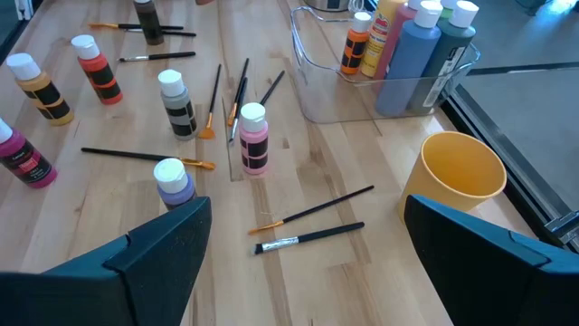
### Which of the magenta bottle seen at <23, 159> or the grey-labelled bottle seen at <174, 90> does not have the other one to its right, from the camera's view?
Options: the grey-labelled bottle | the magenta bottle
the grey-labelled bottle

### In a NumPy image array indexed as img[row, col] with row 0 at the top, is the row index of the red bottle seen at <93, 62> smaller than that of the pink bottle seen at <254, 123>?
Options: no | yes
yes

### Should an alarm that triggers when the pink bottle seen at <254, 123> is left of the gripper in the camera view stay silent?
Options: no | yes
no

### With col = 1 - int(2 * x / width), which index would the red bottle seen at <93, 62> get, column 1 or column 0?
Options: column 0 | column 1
column 1

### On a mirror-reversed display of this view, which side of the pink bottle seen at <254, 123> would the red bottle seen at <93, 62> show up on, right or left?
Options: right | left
right

